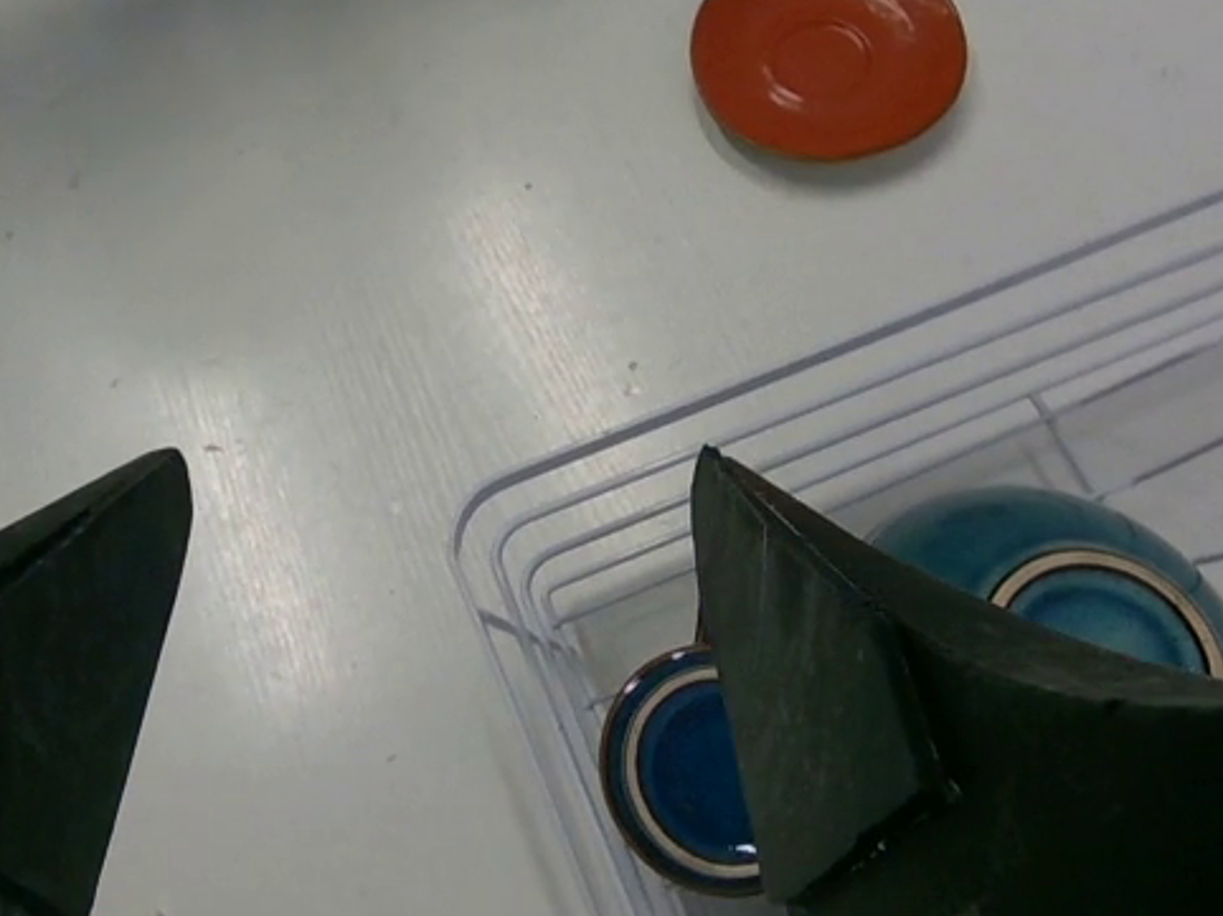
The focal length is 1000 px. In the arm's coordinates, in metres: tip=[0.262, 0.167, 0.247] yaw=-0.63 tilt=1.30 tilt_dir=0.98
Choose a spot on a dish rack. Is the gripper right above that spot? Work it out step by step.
Dish rack: pixel (1097, 376)
Going straight down, the gripper lands at: (552, 669)
Error right in the picture ≈ 0.213 m
Error up in the picture ≈ 0.105 m
Picture right, in the arm's axes = (cos(yaw), sin(yaw)) = (cos(-0.63), sin(-0.63)) = (0.808, -0.589)
Picture up, in the arm's axes = (-sin(yaw), cos(yaw)) = (0.589, 0.808)
Move = error right × picture right + error up × picture up = 0.213 × (0.808, -0.589) + 0.105 × (0.589, 0.808) = (0.234, -0.041) m
Target = tip + move = (0.262, 0.167) + (0.234, -0.041) = (0.496, 0.126) m
Distance to move = √(0.234² + (-0.041)²) = 0.238 m
Lined up (within 0.02 m)? 0.238 ≥ 0.02, so no
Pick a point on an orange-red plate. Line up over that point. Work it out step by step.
Orange-red plate: pixel (825, 52)
Going straight down, the gripper lands at: (552, 669)
Error right in the picture ≈ 0.131 m
Error up in the picture ≈ 0.263 m
Picture right, in the arm's axes = (cos(yaw), sin(yaw)) = (cos(-0.63), sin(-0.63)) = (0.808, -0.589)
Picture up, in the arm's axes = (-sin(yaw), cos(yaw)) = (0.589, 0.808)
Move = error right × picture right + error up × picture up = 0.131 × (0.808, -0.589) + 0.263 × (0.589, 0.808) = (0.261, 0.135) m
Target = tip + move = (0.262, 0.167) + (0.261, 0.135) = (0.523, 0.302) m
Distance to move = √(0.261² + 0.135²) = 0.294 m
Lined up to begin with (within 0.02 m)? 0.294 ≥ 0.02, so no
